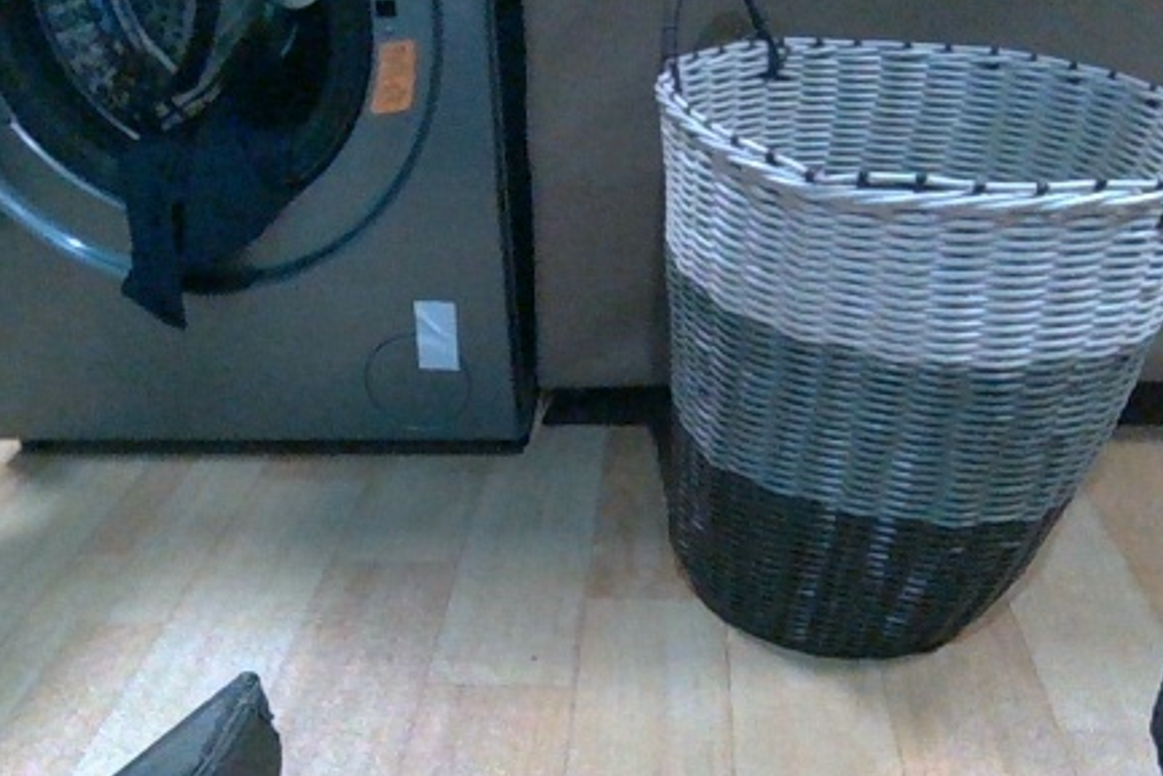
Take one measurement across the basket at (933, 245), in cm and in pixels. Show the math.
Physical size ≈ 52.7 cm
Edge pixels: (872, 655), (980, 49)
Size in pixels = √((980 - 872)² + (655 - 49)²) = 616 px
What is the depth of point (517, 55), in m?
0.957
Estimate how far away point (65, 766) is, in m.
0.820
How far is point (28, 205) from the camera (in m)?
1.015
